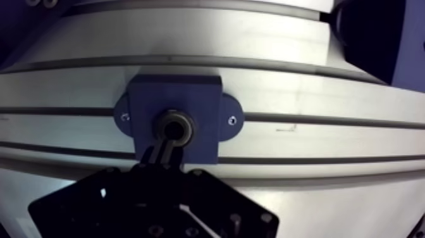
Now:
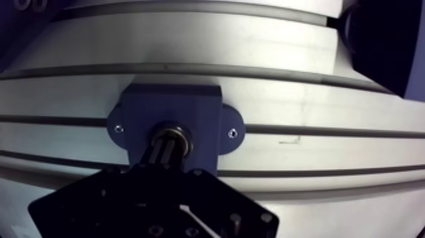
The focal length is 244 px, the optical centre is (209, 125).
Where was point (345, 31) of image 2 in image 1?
[337, 25]
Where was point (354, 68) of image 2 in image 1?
[346, 60]
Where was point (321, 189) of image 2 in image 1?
[318, 177]
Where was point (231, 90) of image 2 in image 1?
[230, 80]
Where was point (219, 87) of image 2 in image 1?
[219, 77]
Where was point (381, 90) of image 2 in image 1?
[374, 81]
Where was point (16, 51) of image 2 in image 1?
[26, 44]
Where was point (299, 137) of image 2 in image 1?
[295, 125]
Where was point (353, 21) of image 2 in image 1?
[344, 17]
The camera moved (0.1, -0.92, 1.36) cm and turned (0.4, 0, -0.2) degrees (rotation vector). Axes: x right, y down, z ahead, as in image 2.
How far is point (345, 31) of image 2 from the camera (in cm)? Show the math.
Match in image 1: (337, 25)
Lens distortion: too large to triangulate
Depth by eye ≈ 16.1 cm
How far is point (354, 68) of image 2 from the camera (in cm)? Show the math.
Match in image 1: (346, 60)
Lens distortion: too large to triangulate
Depth by eye ≈ 18.1 cm
